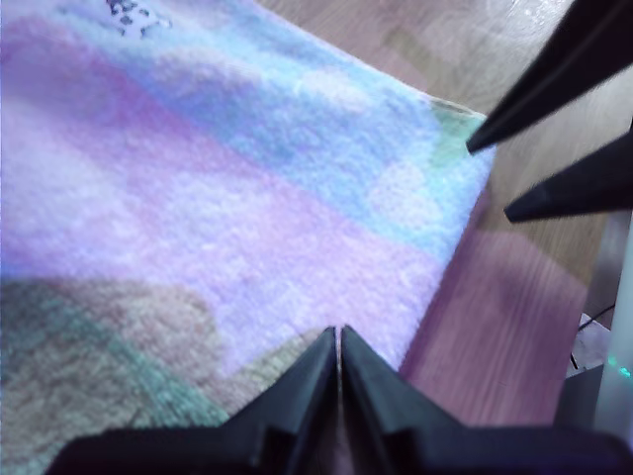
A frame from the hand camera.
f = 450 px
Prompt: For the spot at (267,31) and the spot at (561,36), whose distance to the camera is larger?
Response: The spot at (267,31).

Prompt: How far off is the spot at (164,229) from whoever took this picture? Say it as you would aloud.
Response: One hundred forty-one millimetres.

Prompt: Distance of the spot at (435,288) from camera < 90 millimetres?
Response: Nope.

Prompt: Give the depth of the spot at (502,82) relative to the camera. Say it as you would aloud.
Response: Two hundred forty-seven millimetres.

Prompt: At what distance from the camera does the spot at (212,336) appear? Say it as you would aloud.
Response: One hundred twenty-nine millimetres.

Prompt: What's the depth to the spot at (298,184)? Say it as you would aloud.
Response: One hundred sixty-four millimetres.

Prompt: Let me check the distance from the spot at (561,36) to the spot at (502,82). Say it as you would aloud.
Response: Ninety-two millimetres.

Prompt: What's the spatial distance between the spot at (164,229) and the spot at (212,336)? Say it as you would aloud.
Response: Thirty-eight millimetres.

